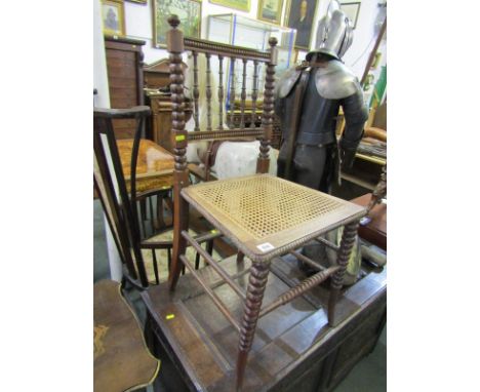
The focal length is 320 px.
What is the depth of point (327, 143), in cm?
162.0
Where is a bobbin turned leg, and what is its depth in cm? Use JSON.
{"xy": [343, 265], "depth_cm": 101.1}
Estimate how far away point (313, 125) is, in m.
1.59
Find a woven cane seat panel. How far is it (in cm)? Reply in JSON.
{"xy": [267, 209], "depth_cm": 92.6}
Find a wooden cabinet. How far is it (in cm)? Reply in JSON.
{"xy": [124, 79], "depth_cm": 228.6}
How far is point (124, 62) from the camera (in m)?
2.24
